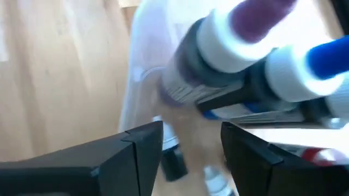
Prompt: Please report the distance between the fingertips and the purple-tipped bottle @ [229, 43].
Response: 6.0 cm

